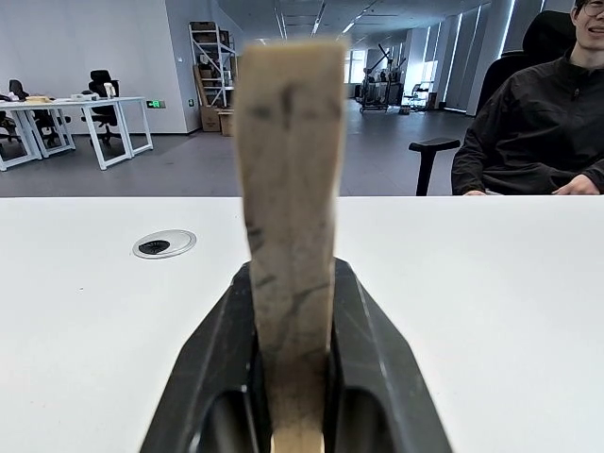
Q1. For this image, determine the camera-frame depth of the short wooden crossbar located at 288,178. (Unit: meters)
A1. 0.048 meters

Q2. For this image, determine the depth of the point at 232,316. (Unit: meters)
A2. 0.063 meters

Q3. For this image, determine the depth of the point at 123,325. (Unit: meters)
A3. 0.191 meters

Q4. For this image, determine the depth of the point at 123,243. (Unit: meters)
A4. 0.277 meters

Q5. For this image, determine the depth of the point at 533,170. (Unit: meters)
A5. 0.892 meters

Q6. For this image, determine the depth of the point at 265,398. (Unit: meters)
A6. 0.061 meters

